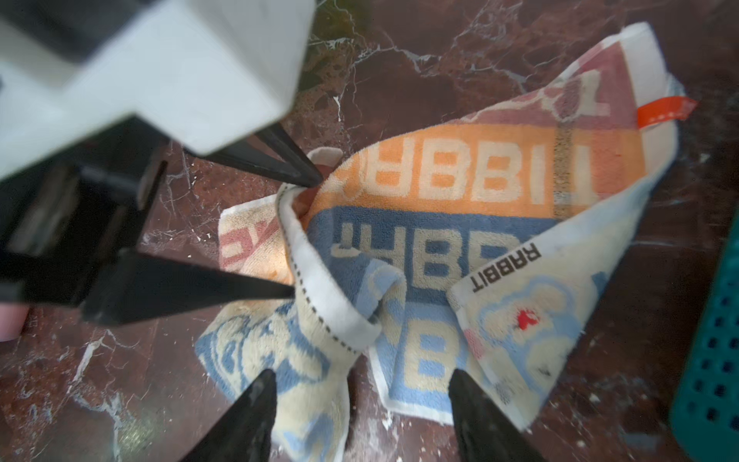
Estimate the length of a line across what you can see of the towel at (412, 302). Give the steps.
Real size ≈ 26.4 cm
Opposite edges: (223, 389), (649, 194)
Size in pixels = √((649 − 223)² + (389 − 194)²) = 469 px
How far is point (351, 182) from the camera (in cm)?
19.5
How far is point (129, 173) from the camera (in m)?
0.083
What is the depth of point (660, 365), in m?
0.148
